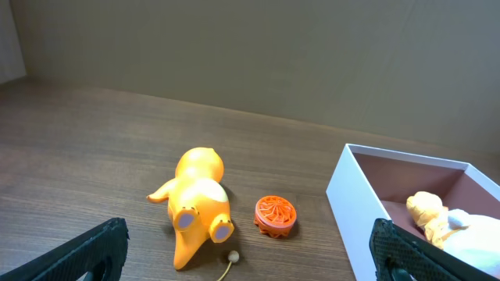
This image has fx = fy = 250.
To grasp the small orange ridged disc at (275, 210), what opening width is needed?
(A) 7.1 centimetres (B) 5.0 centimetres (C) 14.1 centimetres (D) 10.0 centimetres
B
